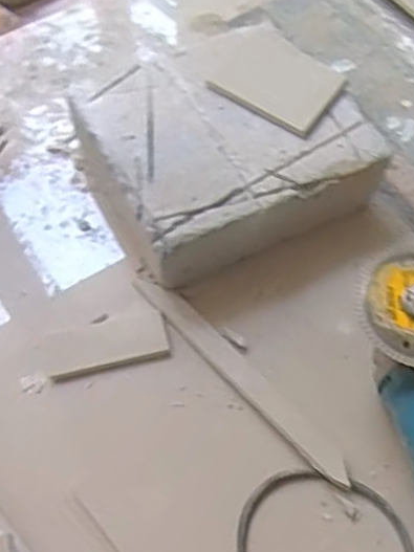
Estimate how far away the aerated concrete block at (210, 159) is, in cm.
64.2
